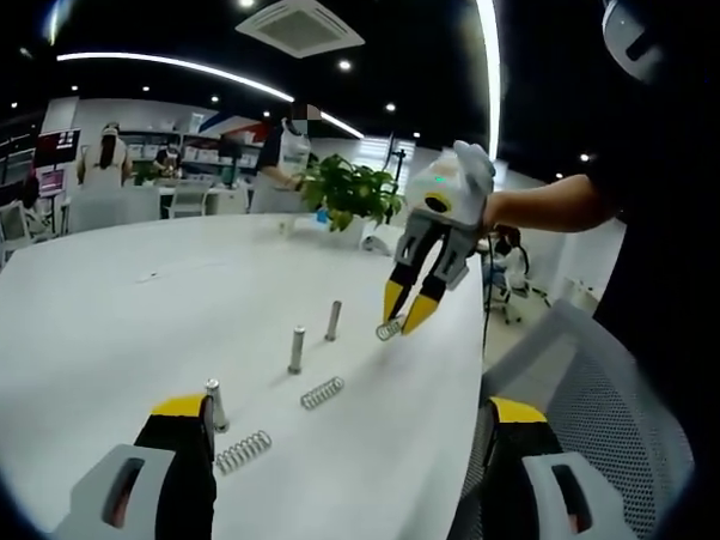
Kindly provide the distance between pixel (514, 133) and pixel (336, 274). (in cm)

431

Kindly provide the distance between pixel (343, 404) and pixel (156, 297). (in cm)

35

Kindly provide the distance between pixel (455, 450) and pixel (528, 435). (in cm)

18

Checking: how far is pixel (528, 435) from my camera right now? (in cm)

6

Pixel (343, 404): more than 30 centimetres from the lens or not?

No

I need to know: is pixel (336, 274) nearer the camera than pixel (514, 133) is?

Yes

Depth of pixel (455, 450) from the viewer? (in cm)

19

